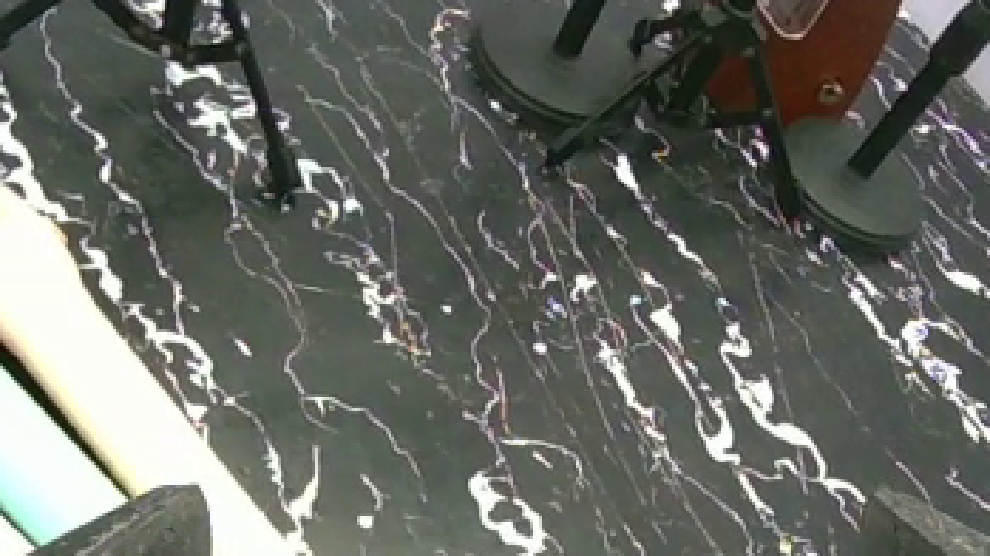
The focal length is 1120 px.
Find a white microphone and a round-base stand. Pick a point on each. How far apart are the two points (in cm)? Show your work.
White microphone: pixel (4, 259), depth: about 41.2 cm
Round-base stand: pixel (546, 89), depth: about 63.9 cm
Offset in the image plane: about 23.6 cm
Depth offset = 63.9 - 41.2 = 22.7 cm
Straight-line distance = sqrt(offset in the image plane^2 + depth offset^2) = sqrt(23.6^2 + 22.7^2) = 32.7 cm
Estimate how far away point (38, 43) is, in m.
0.536
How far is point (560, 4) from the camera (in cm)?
72.5
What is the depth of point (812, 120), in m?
0.734
